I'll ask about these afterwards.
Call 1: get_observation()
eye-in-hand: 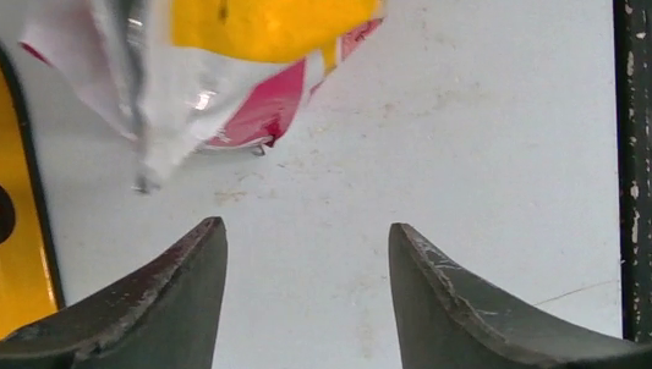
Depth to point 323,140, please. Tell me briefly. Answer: In camera coordinates, point 323,140 has a depth of 14.4 in.
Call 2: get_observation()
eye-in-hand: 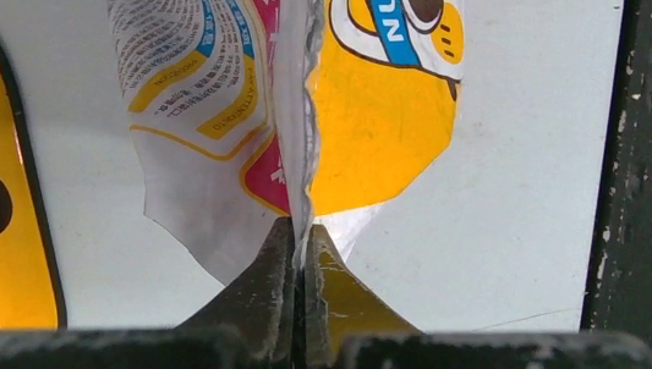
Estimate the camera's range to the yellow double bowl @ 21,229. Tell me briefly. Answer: The yellow double bowl @ 21,229 is at a depth of 16.1 in.
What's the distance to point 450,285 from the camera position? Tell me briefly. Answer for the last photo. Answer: The depth of point 450,285 is 15.4 in.
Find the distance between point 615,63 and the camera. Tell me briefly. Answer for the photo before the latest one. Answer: The estimated depth of point 615,63 from the camera is 12.9 in.
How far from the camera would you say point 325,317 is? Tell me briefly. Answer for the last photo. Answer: In camera coordinates, point 325,317 has a depth of 3.3 in.
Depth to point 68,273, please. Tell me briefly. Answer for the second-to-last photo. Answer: Looking through the camera, point 68,273 is about 16.4 in away.
